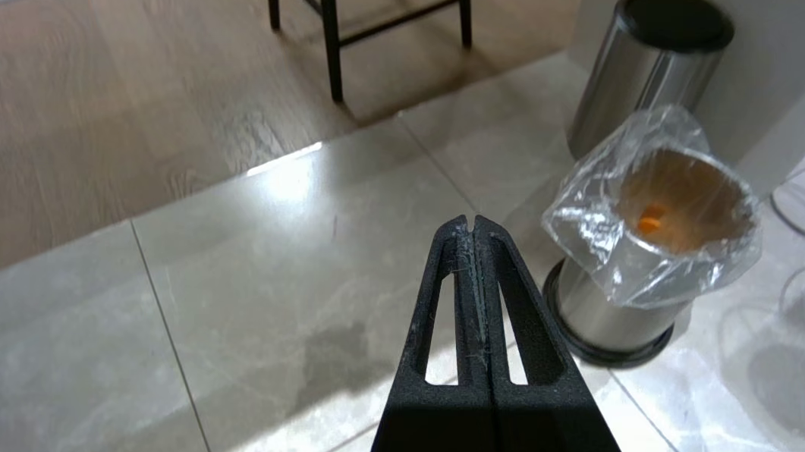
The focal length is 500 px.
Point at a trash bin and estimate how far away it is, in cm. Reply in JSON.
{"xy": [668, 35], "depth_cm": 85.0}
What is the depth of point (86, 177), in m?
1.09
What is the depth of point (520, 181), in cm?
109.3
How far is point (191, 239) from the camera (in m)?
0.99
